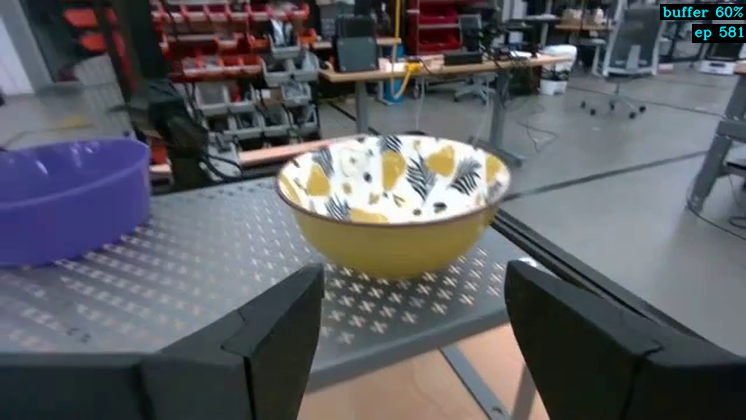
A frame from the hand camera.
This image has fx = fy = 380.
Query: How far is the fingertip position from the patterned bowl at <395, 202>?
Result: It measures 5.6 inches.
